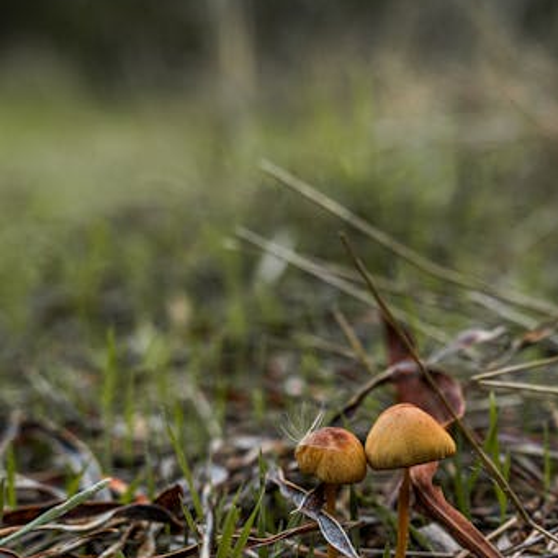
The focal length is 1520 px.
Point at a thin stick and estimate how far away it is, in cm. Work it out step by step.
Location: (439, 391)
Endpoints: (341, 238), (540, 532)
Size in the image = √((540 - 341)² + (532 - 238)²) = 355 px
Real size ≈ 10.0 cm
Distance = focal length · real size / size in the image = 1520 · 10.0 / 355 = 42.8 cm
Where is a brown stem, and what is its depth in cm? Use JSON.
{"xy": [475, 540], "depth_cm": 41.0}
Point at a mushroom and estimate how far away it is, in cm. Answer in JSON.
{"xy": [405, 452], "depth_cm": 39.2}
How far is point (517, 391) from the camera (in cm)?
53.0
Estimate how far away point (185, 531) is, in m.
0.448
